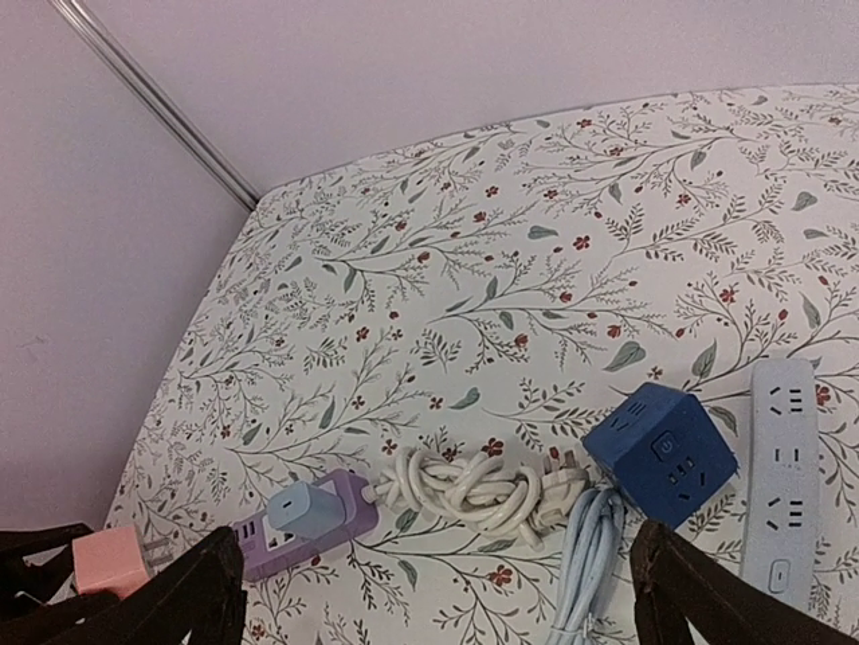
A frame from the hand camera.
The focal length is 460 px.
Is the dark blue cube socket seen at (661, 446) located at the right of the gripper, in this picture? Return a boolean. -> true
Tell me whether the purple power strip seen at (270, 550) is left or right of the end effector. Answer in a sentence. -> Relative to the gripper, the purple power strip seen at (270, 550) is on the left.
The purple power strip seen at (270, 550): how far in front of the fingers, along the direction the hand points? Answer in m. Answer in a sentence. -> Along the tool axis, the purple power strip seen at (270, 550) sits beyond the tool tip by 0.161 m.
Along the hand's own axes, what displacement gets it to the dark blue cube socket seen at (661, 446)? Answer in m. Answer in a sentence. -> The fingertips will meet the dark blue cube socket seen at (661, 446) after a gripper-frame move of 0.115 m right, 0.056 m down and 0.096 m forward.
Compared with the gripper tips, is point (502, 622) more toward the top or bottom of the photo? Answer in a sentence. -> Point (502, 622) is closer to the bottom edge than the gripper tips.
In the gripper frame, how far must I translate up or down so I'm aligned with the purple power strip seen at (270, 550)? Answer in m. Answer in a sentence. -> Looking through the wrist camera, the vertical separation between the gripper's forward line and the purple power strip seen at (270, 550) is 0.227 m down.
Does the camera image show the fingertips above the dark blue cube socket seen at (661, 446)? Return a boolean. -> False.
